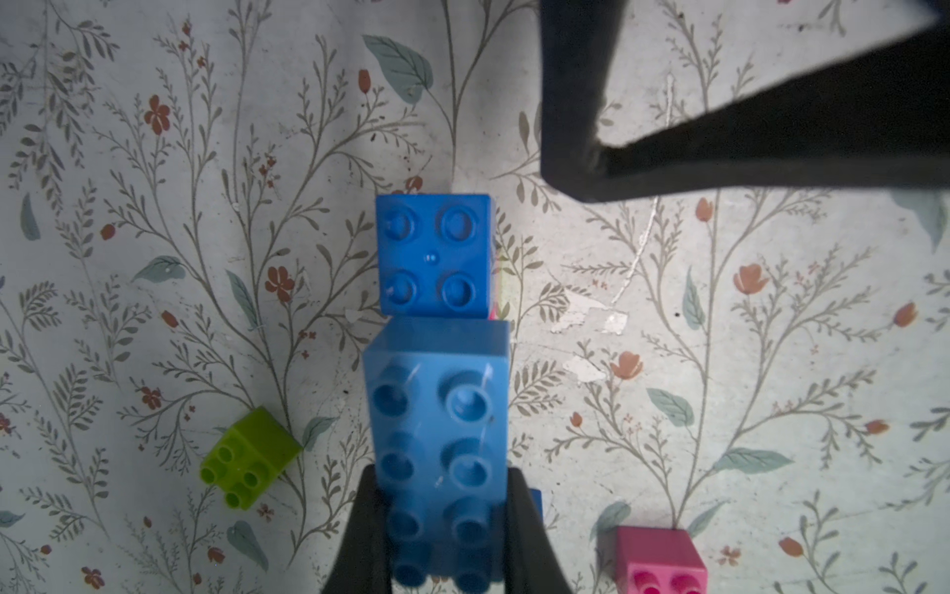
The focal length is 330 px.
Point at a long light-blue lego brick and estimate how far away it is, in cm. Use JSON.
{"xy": [433, 362], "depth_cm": 7.0}
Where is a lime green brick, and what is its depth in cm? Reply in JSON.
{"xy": [255, 450], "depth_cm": 15.9}
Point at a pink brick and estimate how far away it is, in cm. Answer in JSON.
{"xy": [661, 566], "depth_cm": 14.1}
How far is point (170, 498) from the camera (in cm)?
19.7
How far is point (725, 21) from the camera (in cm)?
12.0
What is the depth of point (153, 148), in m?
0.16
